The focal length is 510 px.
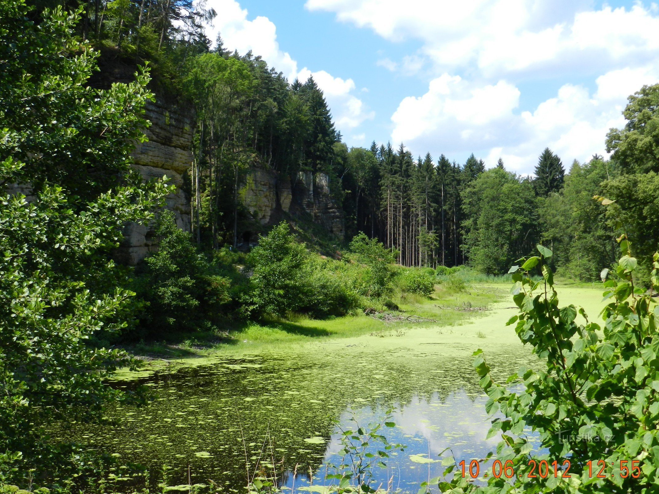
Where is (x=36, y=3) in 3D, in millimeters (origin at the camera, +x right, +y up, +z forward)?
(-10273, 8535, 17647)

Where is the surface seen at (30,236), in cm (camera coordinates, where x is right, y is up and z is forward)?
(-242, 9, 407)

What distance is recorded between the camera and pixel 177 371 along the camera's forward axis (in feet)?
39.3

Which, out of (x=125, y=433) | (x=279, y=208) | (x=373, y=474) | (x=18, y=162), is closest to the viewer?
(x=18, y=162)

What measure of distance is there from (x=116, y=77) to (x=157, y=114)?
2.50 meters

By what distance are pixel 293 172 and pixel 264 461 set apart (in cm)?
4742

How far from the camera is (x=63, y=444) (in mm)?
4276

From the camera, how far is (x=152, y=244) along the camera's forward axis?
22.1 meters

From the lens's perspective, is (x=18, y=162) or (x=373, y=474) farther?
(x=373, y=474)

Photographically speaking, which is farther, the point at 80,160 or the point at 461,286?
the point at 461,286

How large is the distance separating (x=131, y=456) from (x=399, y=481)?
329 centimetres

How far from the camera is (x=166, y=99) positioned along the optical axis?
24563 millimetres

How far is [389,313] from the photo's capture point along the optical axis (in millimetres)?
25064

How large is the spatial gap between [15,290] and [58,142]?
4.66 feet

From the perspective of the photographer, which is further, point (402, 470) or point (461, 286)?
point (461, 286)

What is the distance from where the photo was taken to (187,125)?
1004 inches

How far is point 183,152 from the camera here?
25.1 metres

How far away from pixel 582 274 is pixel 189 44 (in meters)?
47.5

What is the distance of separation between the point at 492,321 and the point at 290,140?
33.4m

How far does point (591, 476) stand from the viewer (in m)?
2.22

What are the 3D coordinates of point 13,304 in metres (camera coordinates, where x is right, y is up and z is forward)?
(-2.33, -0.42, 3.70)

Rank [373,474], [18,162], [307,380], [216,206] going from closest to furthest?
[18,162]
[373,474]
[307,380]
[216,206]

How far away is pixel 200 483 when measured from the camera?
5524 millimetres
